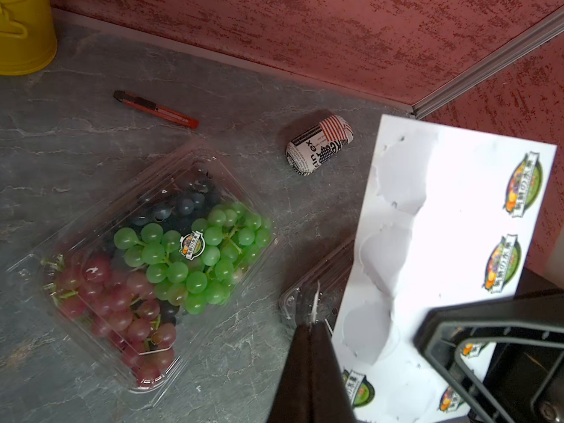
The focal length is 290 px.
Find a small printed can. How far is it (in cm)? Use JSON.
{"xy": [318, 147], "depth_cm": 48.4}
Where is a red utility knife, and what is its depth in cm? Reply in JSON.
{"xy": [155, 110], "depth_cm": 37.7}
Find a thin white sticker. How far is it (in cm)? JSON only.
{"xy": [316, 306], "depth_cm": 33.7}
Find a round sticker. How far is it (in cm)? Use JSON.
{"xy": [190, 244], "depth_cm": 27.2}
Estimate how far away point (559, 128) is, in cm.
59.3
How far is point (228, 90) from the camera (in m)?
0.46
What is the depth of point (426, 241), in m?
0.09
